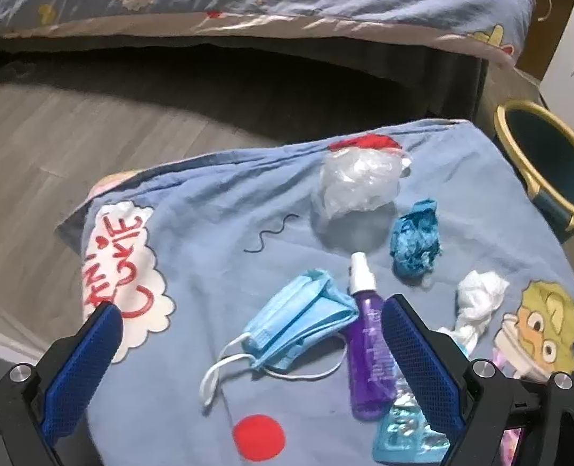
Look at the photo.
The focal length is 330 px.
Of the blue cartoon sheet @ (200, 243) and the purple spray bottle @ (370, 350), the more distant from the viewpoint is the blue cartoon sheet.
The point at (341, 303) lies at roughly 0.239 metres from the camera.
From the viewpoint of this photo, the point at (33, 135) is 0.654 metres away.
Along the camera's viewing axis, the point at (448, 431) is 0.063 metres out.
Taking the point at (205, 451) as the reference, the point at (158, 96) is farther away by 0.553 metres.
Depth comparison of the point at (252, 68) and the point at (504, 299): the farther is the point at (252, 68).
